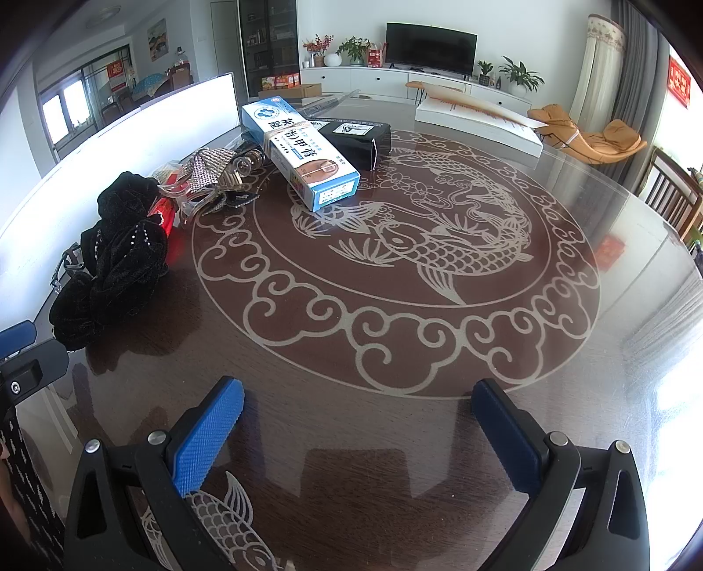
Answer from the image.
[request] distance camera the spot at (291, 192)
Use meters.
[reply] 0.206 m
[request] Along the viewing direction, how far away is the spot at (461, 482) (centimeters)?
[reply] 8.8 cm
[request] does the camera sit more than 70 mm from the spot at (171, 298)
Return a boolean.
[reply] true
